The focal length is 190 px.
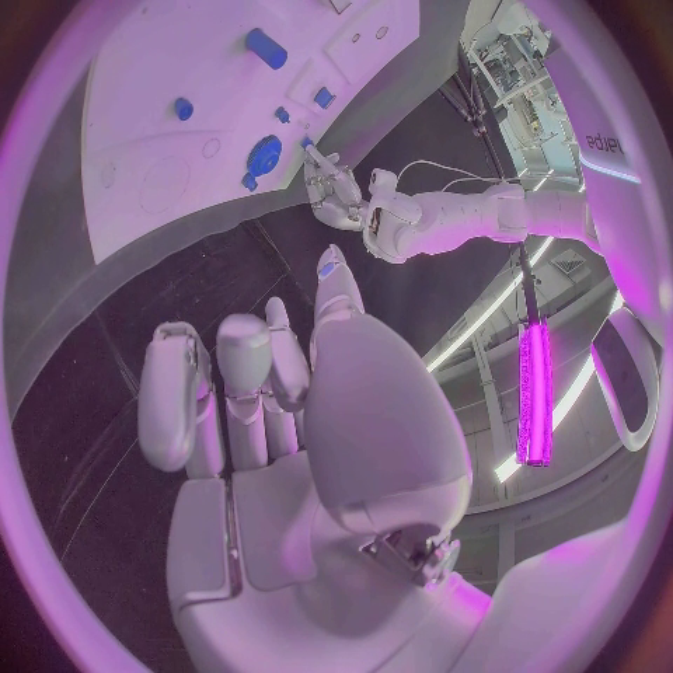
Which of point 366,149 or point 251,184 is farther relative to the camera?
point 366,149

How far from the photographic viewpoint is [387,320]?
3.407 feet

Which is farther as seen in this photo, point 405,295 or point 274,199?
point 405,295

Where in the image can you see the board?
(154, 86)

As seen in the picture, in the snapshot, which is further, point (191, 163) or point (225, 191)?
point (225, 191)

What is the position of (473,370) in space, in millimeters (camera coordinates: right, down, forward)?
(2230, 430, 2443)

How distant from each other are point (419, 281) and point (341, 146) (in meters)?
0.69

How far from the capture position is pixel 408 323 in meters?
1.05

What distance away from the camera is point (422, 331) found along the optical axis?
1067mm

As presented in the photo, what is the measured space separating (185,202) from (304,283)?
0.76 metres

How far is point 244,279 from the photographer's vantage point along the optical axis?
744 mm

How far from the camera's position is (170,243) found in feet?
0.72

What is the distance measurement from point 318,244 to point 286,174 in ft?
1.70

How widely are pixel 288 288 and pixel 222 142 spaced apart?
71.2 cm

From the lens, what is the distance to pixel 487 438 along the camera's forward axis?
1.77m

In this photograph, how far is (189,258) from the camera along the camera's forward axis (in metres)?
0.55

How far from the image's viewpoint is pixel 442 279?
90.5 centimetres

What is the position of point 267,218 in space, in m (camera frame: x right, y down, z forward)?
(-0.292, -0.444, 0.800)
